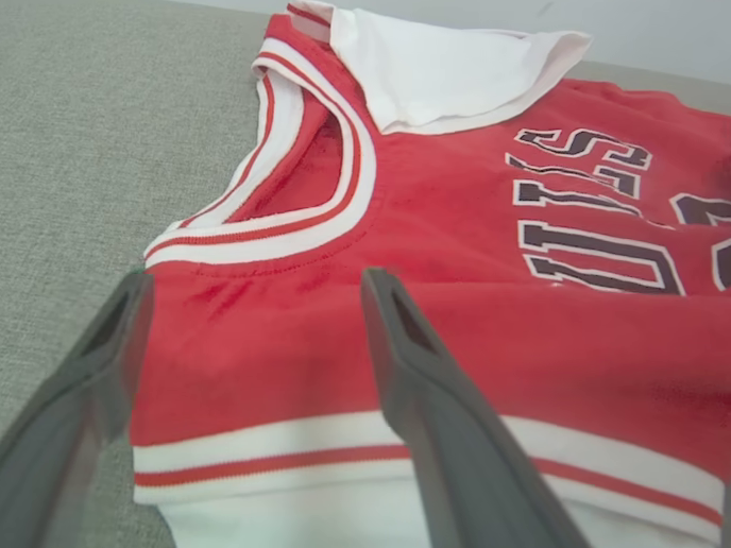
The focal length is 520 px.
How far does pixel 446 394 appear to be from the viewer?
0.275 feet

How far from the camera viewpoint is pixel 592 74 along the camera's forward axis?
1.350 feet

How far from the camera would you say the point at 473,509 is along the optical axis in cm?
7.1

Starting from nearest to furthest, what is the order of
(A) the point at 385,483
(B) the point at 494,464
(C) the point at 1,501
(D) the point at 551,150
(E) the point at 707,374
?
(C) the point at 1,501
(B) the point at 494,464
(A) the point at 385,483
(E) the point at 707,374
(D) the point at 551,150

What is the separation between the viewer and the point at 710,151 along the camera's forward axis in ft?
1.003

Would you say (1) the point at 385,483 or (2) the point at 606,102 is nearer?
(1) the point at 385,483

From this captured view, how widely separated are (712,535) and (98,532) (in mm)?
172

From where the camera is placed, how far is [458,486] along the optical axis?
0.074m

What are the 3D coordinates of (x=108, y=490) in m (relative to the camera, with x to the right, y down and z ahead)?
(-0.071, 0.062, 0.133)

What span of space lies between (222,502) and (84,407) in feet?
0.267

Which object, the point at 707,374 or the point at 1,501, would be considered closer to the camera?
the point at 1,501

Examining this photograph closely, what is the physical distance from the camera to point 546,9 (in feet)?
1.994

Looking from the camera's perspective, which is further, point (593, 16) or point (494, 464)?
point (593, 16)

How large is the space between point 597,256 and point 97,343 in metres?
0.203

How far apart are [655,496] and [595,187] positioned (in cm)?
14.5

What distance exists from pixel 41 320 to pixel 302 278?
0.299 feet

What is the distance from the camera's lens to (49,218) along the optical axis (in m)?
0.183

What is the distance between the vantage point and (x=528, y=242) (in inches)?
8.90

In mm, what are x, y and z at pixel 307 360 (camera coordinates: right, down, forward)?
(-18, 27, 158)

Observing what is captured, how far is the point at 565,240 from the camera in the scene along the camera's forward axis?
230mm

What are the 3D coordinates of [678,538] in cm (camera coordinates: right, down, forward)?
(8.7, 7.5, 16.2)

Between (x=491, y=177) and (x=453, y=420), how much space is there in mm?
179

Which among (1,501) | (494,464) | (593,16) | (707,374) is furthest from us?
(593,16)
